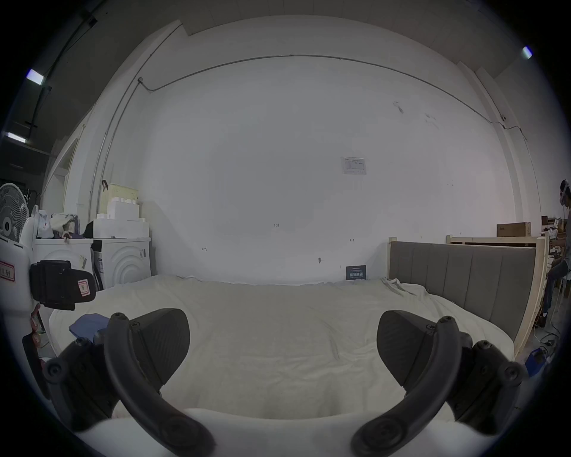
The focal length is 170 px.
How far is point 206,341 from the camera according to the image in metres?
0.47

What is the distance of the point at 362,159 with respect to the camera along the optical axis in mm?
1333

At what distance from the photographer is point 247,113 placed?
1398mm

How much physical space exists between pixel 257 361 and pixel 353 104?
210.4 centimetres

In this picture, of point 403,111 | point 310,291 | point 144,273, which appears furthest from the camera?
point 403,111

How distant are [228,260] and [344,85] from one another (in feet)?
7.22

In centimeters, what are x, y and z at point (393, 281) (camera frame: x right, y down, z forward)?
(70.8, 34.5, 93.1)

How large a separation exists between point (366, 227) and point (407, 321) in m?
1.39

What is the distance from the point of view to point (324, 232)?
1.32 m

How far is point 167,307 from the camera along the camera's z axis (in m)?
0.66

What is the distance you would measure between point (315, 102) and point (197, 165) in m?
1.32

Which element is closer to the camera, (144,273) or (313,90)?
(144,273)

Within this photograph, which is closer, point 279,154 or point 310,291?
point 310,291

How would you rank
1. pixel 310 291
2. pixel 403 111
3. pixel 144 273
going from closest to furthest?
1. pixel 310 291
2. pixel 144 273
3. pixel 403 111

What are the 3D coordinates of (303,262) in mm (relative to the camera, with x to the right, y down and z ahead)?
(138, 270, 1315)

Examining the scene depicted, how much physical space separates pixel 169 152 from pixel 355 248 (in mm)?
2087

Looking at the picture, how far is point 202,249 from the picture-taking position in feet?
4.47

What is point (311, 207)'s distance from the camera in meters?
1.34

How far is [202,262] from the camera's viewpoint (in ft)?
4.45

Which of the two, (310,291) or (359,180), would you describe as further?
(359,180)

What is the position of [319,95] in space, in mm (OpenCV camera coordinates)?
(351, -1384, 1376)

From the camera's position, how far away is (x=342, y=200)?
1326 millimetres

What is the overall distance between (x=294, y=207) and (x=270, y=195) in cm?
22.1
